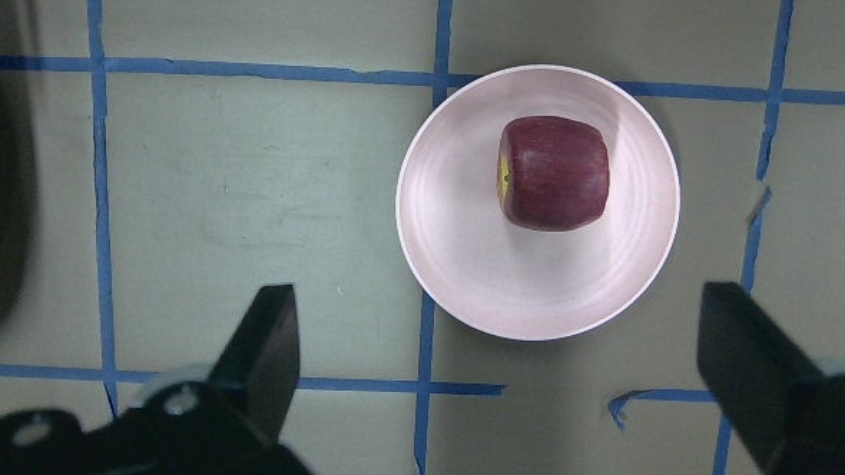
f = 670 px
Test item: indicate whether the plate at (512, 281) is located left or right of the gripper. right
Please tell me the depth of the apple as seen from the camera. I need it in meters. Leave out the unit. 0.401
Along the line the hand is pointing, how far ahead of the fingertips does the plate lie? I need it in meters. Leave out the unit. 0.311
With respect to the gripper, is the apple located on the left or on the right? right
